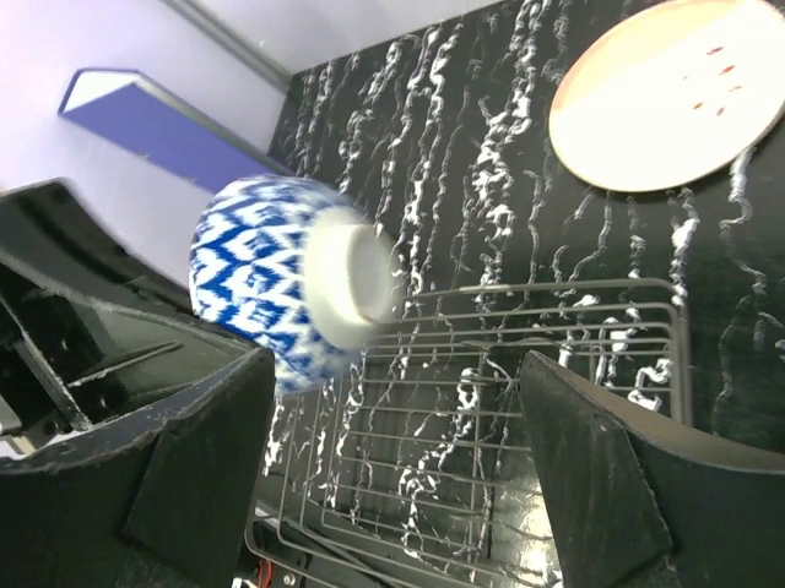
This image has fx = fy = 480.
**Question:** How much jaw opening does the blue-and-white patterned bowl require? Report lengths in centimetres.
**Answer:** 9.5

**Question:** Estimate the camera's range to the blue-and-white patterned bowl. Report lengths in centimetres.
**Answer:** 19.7

